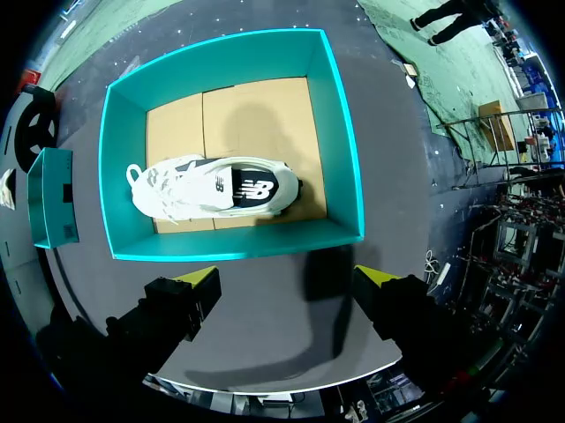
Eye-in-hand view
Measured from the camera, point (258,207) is 24 cm away.
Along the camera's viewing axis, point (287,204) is 24 cm out.
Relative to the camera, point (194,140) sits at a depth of 31 cm.
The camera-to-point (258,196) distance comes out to 28 cm.
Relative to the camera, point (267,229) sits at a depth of 30 cm.
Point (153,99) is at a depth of 26 cm.
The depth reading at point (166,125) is 30 cm.
